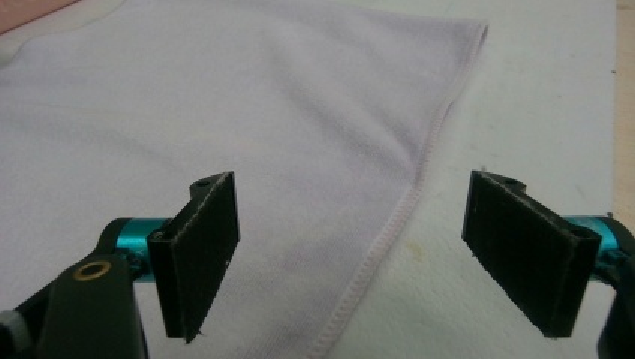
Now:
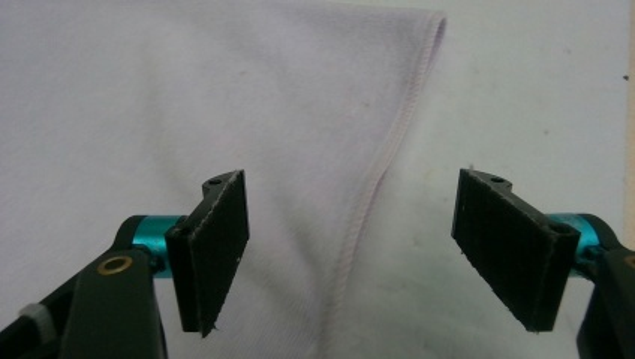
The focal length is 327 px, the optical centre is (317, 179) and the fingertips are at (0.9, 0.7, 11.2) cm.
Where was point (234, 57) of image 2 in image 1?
[334, 42]
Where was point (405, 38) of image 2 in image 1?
[459, 36]
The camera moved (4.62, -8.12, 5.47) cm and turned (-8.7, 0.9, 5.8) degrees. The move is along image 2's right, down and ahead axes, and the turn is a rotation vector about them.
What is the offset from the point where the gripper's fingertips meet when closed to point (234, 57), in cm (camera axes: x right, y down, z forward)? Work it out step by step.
In image 1: (334, 42)
Lens distortion: small
With the camera's turn undone = (334, 42) rotated by (8.7, -0.9, -5.8) degrees = (312, -22)
Parallax in y = -22 − 57 = -79 px
Pixels from centre = -22 − 179 = -201 px
Depth = (focal length × move down − pixels from centre × move ahead) ÷ parallax = (327 × (-8.12) − (-201) × 5.47) ÷ (-79) = (-2655.24 − (-1099.47)) ÷ (-79) = -1555.77 ÷ (-79) = 19.7 cm
Right of the camera = (x − centre x) × depth ÷ focal length = (234 − 317) × 19.7 ÷ 327 = -5.0 cm
Down from the camera = (y − centre y) × depth ÷ focal length = (57 − 179) × 19.7 ÷ 327 = -7.3 cm
Offset = (right, down, depth) − fingertips = (-5.0, -7.3, 19.7) − (0.9, 0.7, 11.2) = (-5.9, -8.0, 8.5) cm
Between the fingers? no
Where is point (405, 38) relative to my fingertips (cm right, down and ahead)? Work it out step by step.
In image 1: (459, 36)
Lens distortion: small
With the camera's turn undone = (459, 36) rotated by (8.7, -0.9, -5.8) degrees = (446, -42)
Parallax in y = -42 − 38 = -80 px
Pixels from centre = -42 − 179 = -221 px
Depth = (focal length × move down − pixels from centre × move ahead) ÷ parallax = (327 × (-8.12) − (-221) × 5.47) ÷ (-80) = (-2655.24 − (-1208.87)) ÷ (-80) = -1446.37 ÷ (-80) = 18.1 cm
Right of the camera = (x − centre x) × depth ÷ focal length = (405 − 317) × 18.1 ÷ 327 = 4.9 cm
Down from the camera = (y − centre y) × depth ÷ focal length = (38 − 179) × 18.1 ÷ 327 = -7.8 cm
Offset = (right, down, depth) − fingertips = (4.9, -7.8, 18.1) − (0.9, 0.7, 11.2) = (4.0, -8.5, 6.9) cm
Between the fingers? no
